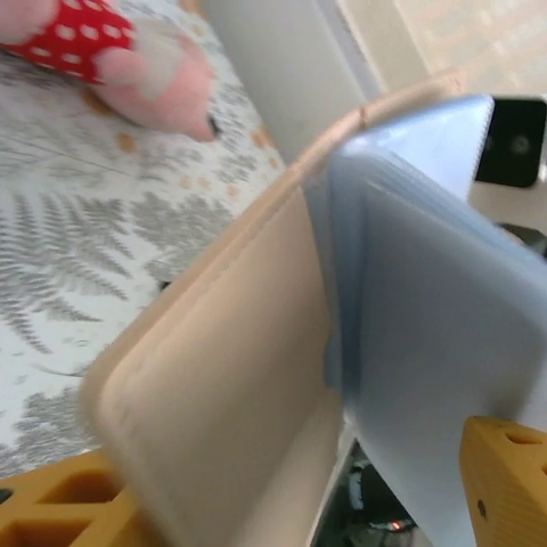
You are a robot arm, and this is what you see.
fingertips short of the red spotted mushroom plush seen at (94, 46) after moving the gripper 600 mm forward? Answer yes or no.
no

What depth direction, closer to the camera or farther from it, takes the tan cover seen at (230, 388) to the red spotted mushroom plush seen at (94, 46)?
farther

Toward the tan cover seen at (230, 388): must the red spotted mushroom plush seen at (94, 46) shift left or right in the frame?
right

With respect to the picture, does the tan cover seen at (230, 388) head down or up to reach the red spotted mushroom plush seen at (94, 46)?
up

